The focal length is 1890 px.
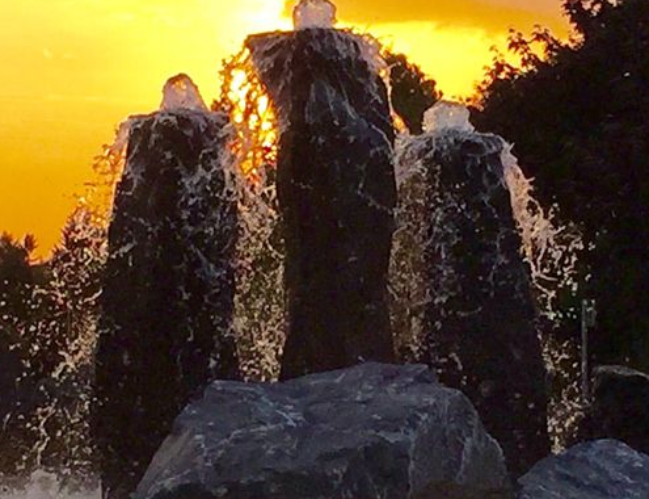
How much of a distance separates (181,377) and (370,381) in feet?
9.97

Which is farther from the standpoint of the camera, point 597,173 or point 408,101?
point 408,101

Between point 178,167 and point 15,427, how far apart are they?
12.5 metres

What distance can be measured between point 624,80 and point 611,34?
1.15m

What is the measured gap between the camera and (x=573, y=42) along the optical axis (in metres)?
33.5

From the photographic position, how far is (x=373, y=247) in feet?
54.8

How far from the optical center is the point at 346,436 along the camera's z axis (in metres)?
12.7

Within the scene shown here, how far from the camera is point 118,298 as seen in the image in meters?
16.5

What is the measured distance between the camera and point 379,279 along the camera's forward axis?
1683 centimetres

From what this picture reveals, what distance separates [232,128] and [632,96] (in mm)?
13454

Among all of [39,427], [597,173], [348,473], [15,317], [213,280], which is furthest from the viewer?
[15,317]

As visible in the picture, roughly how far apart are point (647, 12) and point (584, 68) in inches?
60.5

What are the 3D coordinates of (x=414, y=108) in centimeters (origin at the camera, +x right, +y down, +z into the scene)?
(274, -427, 5737)

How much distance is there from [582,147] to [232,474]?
18.0 meters

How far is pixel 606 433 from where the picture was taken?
20.7 m

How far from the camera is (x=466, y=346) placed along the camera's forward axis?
17564mm

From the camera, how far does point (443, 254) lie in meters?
17.6

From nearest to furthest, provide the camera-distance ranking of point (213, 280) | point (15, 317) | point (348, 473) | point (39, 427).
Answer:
1. point (348, 473)
2. point (213, 280)
3. point (39, 427)
4. point (15, 317)

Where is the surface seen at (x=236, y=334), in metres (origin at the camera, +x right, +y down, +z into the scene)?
(-0.78, 0.75, 16.77)

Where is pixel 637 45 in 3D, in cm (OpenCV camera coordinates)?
(491, -320, 2977)

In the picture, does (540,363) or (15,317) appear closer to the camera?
(540,363)

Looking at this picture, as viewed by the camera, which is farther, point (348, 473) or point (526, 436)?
point (526, 436)

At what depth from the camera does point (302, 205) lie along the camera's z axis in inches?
656
